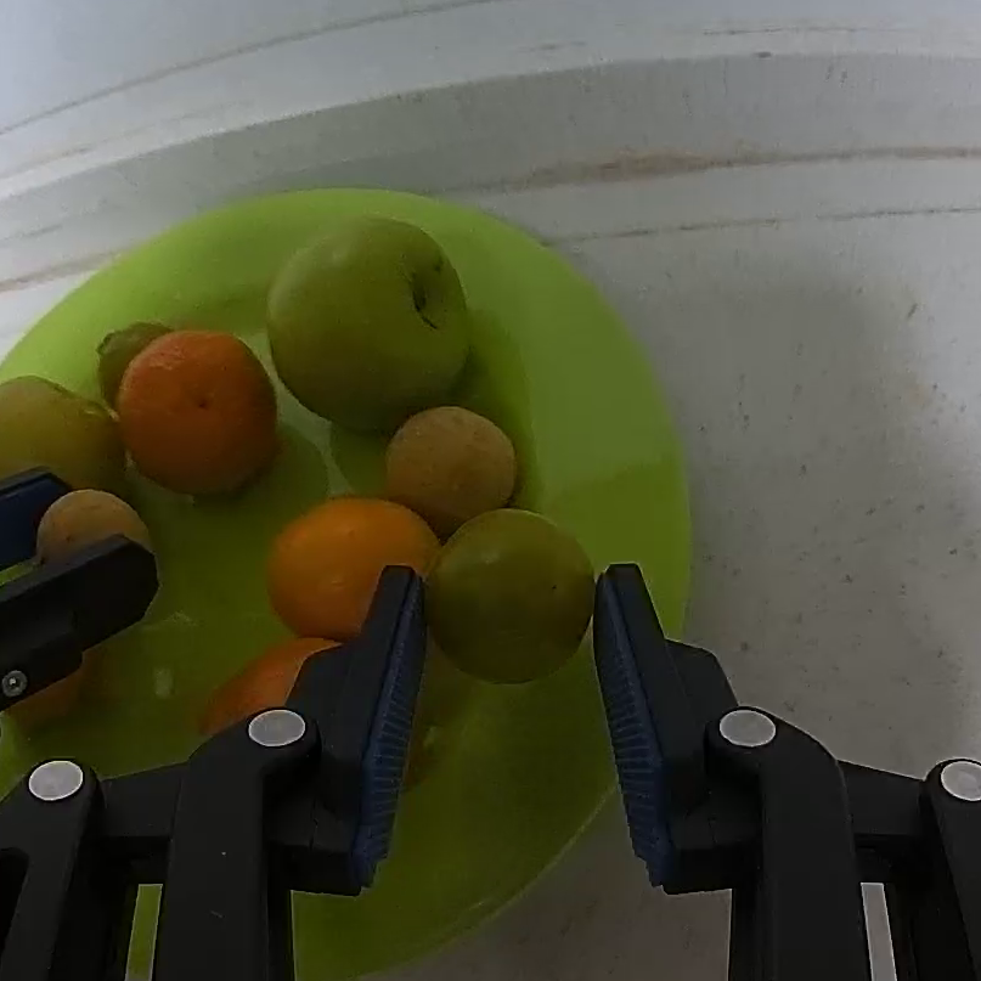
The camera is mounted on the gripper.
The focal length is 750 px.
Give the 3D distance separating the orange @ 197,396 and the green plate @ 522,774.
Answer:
roughly 10.9 centimeters
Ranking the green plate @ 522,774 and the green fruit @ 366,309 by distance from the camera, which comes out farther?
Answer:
the green fruit
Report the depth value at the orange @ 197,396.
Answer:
roughly 16.4 centimeters
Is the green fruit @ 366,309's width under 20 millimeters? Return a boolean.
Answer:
false
